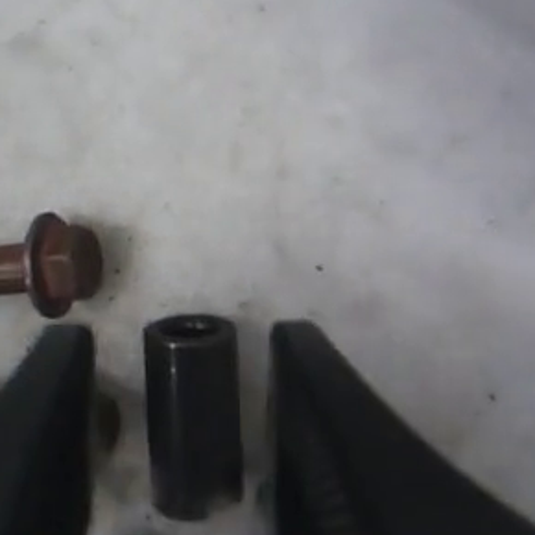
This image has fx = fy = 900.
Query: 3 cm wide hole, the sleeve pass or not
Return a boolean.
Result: True
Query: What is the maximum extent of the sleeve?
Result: Roughly 3.6 cm.
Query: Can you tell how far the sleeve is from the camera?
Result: Depth: 16.4 cm.
